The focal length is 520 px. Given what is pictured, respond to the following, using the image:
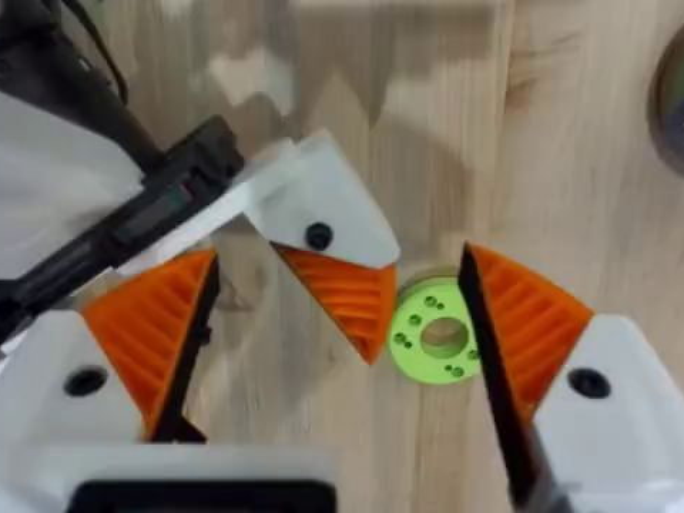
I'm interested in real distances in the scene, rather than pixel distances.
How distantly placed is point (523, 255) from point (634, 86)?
139 millimetres

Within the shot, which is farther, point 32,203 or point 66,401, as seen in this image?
point 32,203

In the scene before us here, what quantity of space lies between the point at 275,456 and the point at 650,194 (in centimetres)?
38.9

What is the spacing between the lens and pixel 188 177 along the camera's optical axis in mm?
171

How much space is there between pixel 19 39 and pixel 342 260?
0.131 m

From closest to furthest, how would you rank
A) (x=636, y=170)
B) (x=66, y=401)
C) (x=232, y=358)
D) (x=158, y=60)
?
(x=66, y=401)
(x=158, y=60)
(x=636, y=170)
(x=232, y=358)

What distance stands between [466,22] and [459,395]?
29.6cm

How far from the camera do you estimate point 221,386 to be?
17.43 inches

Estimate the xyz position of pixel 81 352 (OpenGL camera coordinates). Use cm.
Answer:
(-6.3, -2.3, -12.6)

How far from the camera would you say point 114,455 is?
0.326 feet

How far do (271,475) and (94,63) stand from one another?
0.336 metres

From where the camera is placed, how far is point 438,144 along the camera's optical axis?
37.3cm

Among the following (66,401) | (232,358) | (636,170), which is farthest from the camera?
(232,358)

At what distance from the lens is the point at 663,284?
16.50 inches

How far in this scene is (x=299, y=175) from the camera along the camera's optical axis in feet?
0.614

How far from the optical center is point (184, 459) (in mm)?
97

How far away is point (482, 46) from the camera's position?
0.349 metres

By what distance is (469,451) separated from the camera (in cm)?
47.6

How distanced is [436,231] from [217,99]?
186mm

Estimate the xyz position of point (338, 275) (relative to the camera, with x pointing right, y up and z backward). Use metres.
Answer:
(-0.002, -0.008, -0.217)

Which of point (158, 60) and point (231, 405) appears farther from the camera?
point (231, 405)

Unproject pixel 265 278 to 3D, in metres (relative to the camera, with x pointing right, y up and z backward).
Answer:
(-0.060, -0.017, -0.407)

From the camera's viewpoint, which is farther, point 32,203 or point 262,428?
point 262,428
